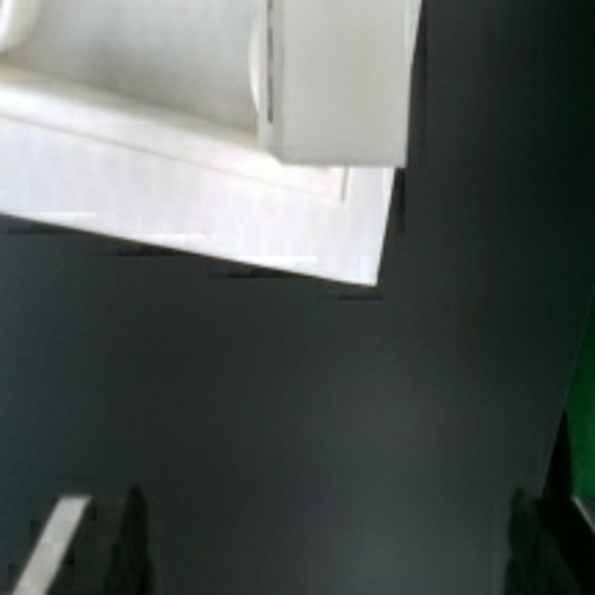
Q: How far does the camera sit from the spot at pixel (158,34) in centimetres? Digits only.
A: 18.2
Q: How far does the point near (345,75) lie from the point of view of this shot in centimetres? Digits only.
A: 9.9
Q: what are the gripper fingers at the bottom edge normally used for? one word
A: Grasping
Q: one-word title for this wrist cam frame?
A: Workspace
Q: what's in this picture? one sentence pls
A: A white box-like object with a raised rim sits at the top left of a dark, flat surface, with parts of a gripper at the bottom corners and a strip of green at the right edge.
